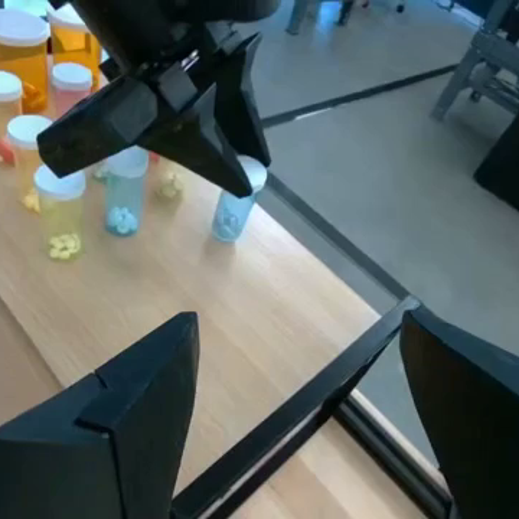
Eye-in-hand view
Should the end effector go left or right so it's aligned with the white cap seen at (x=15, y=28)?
Left!
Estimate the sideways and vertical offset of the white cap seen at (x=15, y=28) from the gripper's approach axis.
Move 0.194 m left and 0.091 m up.
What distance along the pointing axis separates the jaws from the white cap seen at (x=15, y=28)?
About 0.277 m, forward only.
